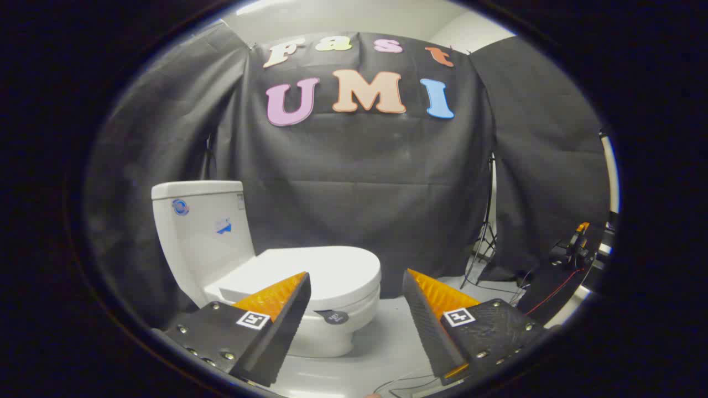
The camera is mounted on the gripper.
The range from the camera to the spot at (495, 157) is 84 cm.
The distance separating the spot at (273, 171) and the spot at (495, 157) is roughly 127 cm.
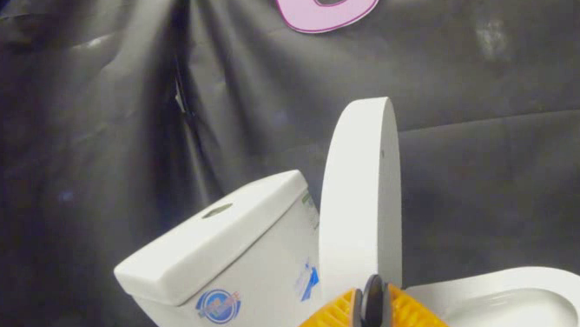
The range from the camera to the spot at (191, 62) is 69 cm.
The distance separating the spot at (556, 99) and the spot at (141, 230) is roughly 101 cm.
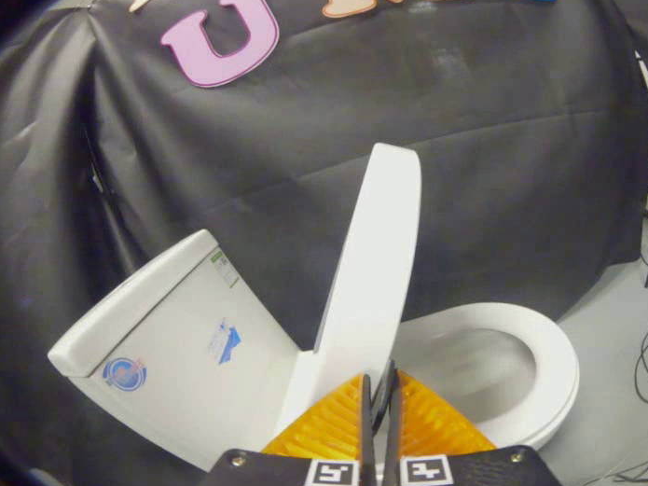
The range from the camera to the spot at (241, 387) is 40 cm.
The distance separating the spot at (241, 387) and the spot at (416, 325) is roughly 32 cm.
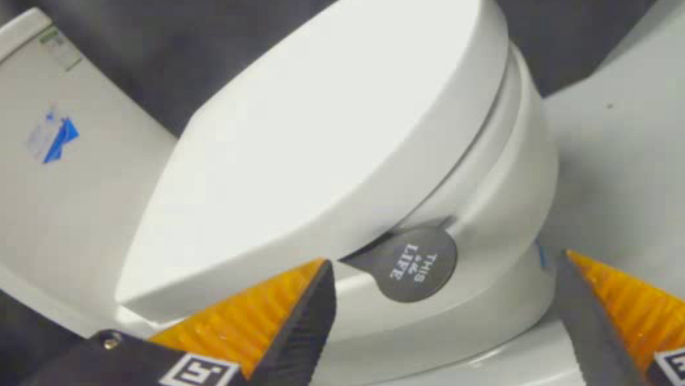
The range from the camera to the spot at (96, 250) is 43 cm.
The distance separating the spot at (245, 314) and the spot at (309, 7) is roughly 68 cm.
